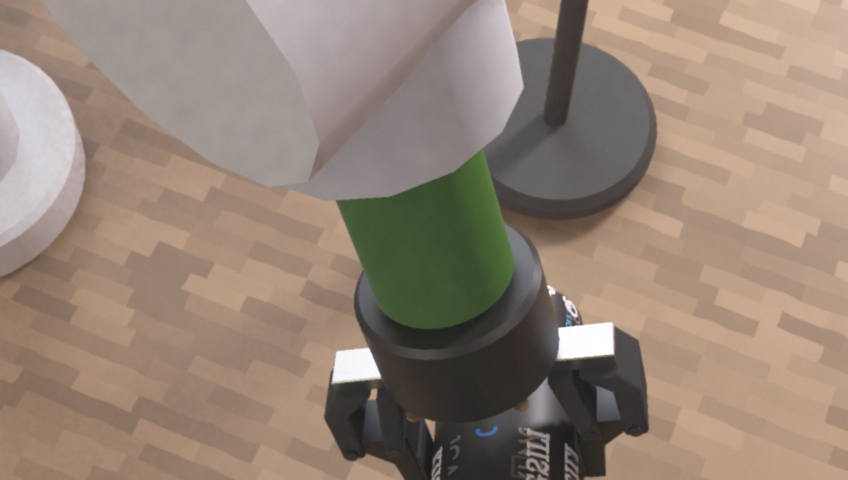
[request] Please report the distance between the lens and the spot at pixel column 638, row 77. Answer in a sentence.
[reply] Looking through the camera, the spot at pixel column 638, row 77 is about 79.3 cm away.
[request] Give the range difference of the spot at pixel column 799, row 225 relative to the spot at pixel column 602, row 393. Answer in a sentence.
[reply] Seen from the camera, the spot at pixel column 799, row 225 lies further off than the spot at pixel column 602, row 393 by about 28.0 cm.
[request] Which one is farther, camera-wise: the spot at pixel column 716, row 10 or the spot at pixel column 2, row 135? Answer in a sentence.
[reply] In terms of distance to the camera, between the spot at pixel column 716, row 10 and the spot at pixel column 2, row 135 the larger belongs to the spot at pixel column 716, row 10.
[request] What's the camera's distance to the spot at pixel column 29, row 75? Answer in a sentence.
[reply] The distance between the lens and the spot at pixel column 29, row 75 is 74.5 cm.
